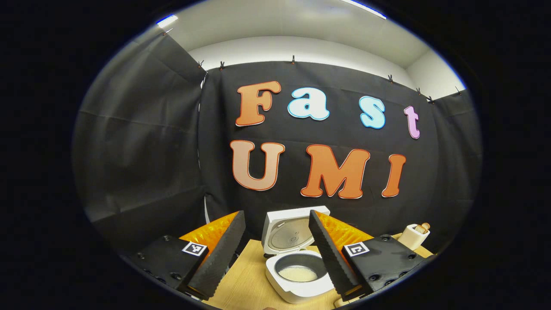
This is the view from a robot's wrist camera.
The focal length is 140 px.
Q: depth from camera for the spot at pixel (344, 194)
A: 645 millimeters
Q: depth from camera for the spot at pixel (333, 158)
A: 658 millimeters
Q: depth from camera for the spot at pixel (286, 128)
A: 722 millimeters
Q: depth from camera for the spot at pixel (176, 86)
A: 561 millimeters
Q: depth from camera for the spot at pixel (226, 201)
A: 842 millimeters
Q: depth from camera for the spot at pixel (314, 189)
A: 678 millimeters
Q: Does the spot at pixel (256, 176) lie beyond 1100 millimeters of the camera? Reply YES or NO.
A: NO
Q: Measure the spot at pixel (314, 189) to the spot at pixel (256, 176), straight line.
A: 329 millimeters
